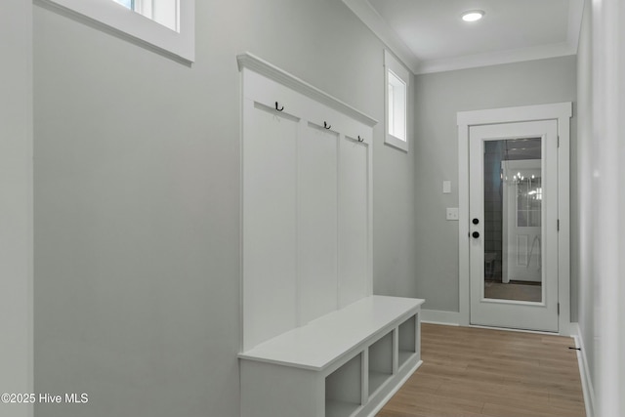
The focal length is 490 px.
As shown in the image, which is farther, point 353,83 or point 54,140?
point 353,83

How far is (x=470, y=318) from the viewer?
16.0ft

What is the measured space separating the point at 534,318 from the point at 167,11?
4265 mm

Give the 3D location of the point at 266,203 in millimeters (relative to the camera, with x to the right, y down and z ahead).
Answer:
(-228, -24, 2391)

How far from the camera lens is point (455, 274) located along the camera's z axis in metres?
4.96

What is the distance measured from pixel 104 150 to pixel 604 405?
4.74 ft

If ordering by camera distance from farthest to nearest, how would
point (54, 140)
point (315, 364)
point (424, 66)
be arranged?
point (424, 66) → point (315, 364) → point (54, 140)

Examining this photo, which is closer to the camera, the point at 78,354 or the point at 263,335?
the point at 78,354

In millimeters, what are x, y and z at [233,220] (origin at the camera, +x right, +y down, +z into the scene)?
(-348, 52, 2152)

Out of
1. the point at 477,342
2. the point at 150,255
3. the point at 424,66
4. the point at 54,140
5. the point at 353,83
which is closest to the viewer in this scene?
the point at 54,140

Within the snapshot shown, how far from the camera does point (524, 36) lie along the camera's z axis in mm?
4309

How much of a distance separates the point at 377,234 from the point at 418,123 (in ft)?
5.56

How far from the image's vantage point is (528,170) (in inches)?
184

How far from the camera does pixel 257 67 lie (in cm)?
228

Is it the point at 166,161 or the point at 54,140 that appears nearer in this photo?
the point at 54,140

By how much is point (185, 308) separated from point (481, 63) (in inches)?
162

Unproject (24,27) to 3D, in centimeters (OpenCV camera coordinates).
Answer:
(-34, -22, 58)

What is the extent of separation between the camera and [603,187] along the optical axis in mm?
521

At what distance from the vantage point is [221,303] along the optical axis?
2062 millimetres

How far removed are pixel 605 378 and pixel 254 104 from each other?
201 cm

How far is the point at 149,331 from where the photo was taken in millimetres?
1685

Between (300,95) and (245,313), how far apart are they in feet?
4.09

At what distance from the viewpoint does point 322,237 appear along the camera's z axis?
9.87 feet
